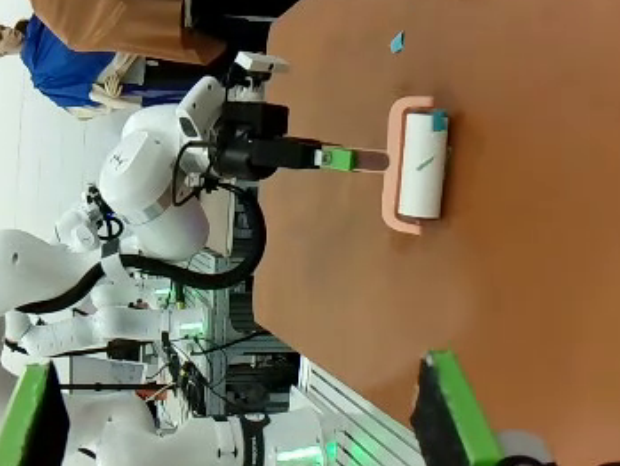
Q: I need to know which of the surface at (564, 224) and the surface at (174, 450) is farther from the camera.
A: the surface at (174, 450)
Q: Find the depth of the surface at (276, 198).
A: 1.363 m
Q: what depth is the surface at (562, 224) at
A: 0.508 m
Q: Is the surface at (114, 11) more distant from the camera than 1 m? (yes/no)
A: yes
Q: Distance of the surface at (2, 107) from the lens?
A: 3.115 m
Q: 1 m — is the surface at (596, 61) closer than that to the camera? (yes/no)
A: yes
